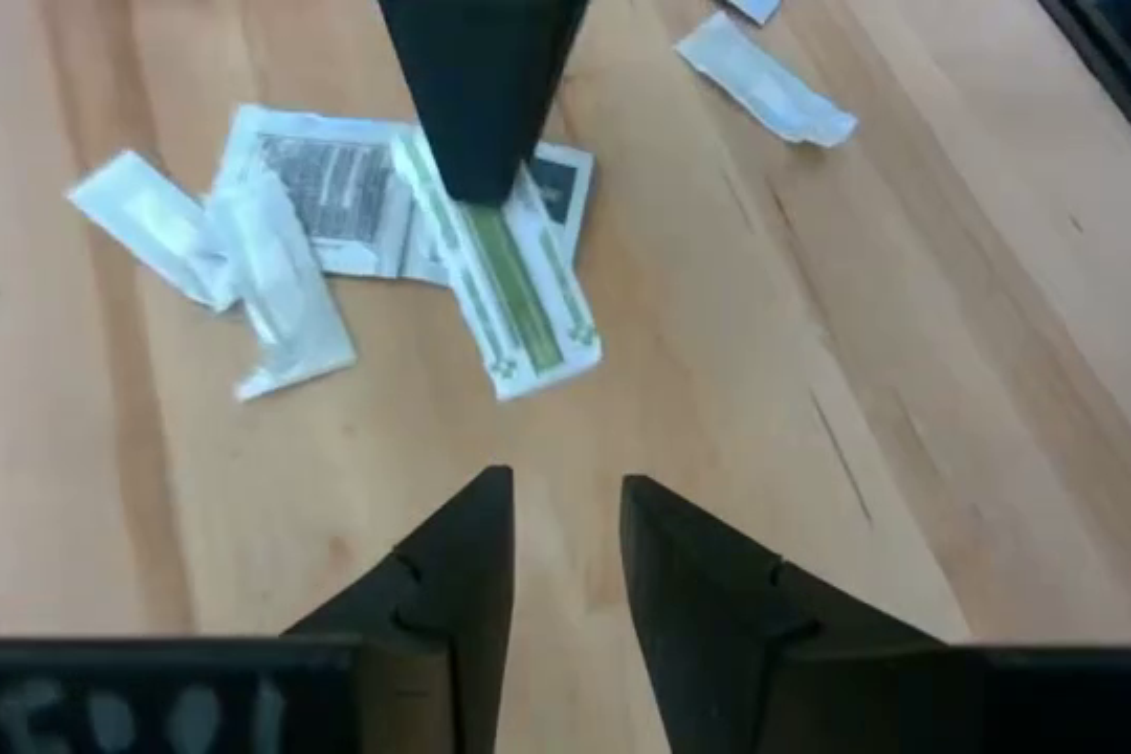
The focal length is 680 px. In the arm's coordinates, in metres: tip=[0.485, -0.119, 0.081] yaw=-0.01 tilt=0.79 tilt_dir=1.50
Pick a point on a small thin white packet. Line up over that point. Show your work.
Small thin white packet: at (308, 348)
Spot straight below the gripper: (531, 568)
Offset right in the image ≈ -0.058 m
Offset up in the image ≈ 0.054 m
Image right, in the arm's axes = (cos(yaw), sin(yaw)) = (cos(-0.01), sin(-0.01)) = (1.000, -0.010)
Image up, in the arm's axes = (-sin(yaw), cos(yaw)) = (0.010, 1.000)
Move = offset right × image right + offset up × image up = -0.058 × (1.000, -0.010) + 0.054 × (0.010, 1.000) = (-0.057, 0.055) m
Goal = tip + move = (0.485, -0.119) + (-0.057, 0.055) = (0.428, -0.064) m
Length of the move = √((-0.057)² + 0.055²) = 0.079 m
Lined up already (within 0.02 m)? 0.079 ≥ 0.02, so no
